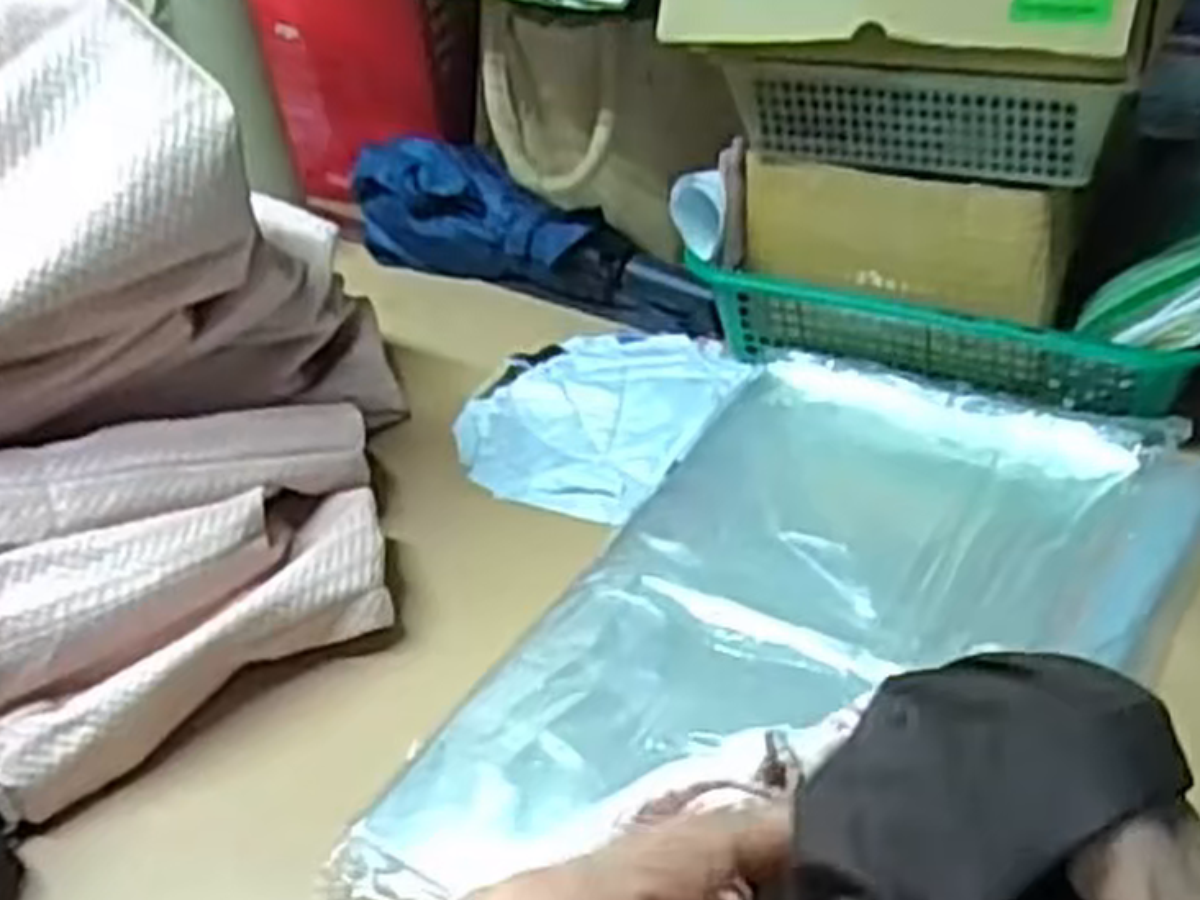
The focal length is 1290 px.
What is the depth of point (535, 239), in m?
0.918
